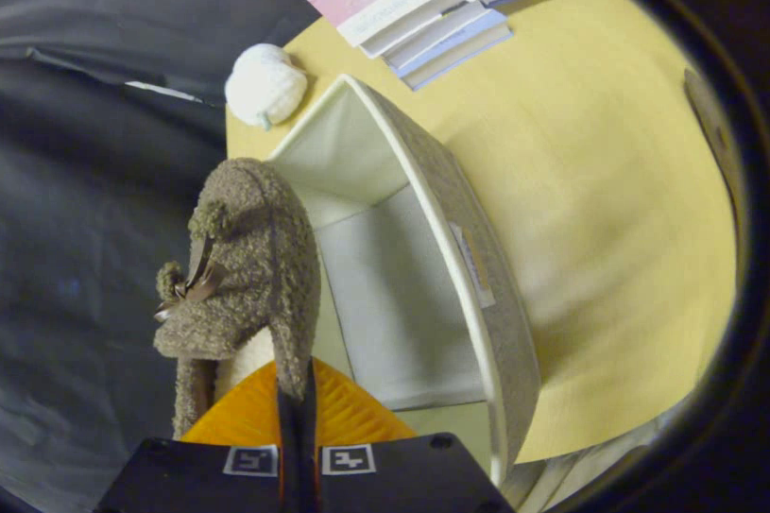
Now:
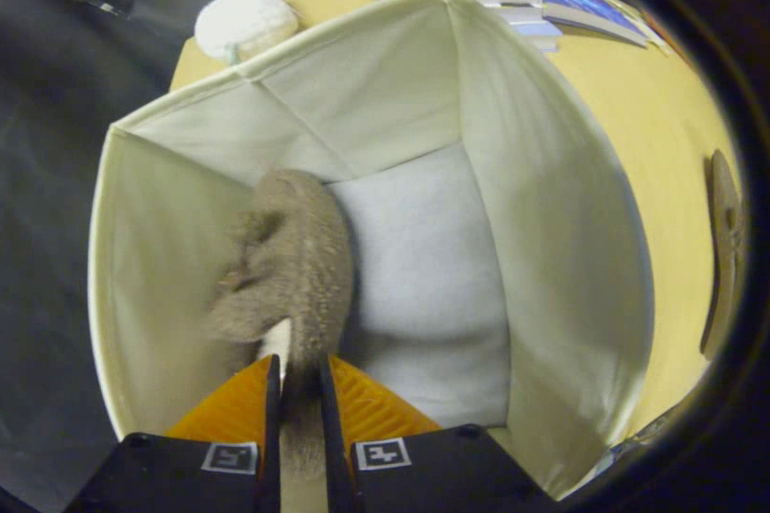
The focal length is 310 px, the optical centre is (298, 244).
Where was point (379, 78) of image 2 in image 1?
[346, 145]
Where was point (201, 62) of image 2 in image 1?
[245, 131]
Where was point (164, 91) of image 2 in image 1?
[226, 151]
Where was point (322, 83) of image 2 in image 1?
[313, 160]
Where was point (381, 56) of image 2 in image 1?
[337, 133]
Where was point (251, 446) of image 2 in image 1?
on the gripper
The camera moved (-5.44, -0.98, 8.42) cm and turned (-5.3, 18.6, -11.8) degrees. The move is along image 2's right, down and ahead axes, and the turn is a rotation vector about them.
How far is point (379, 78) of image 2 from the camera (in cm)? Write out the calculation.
In image 1: (346, 145)
Lens distortion: too large to triangulate
Estimated depth ≈ 12.7 cm
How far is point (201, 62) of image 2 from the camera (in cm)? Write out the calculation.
In image 1: (245, 131)
Lens distortion: too large to triangulate
Estimated depth ≈ 42.7 cm
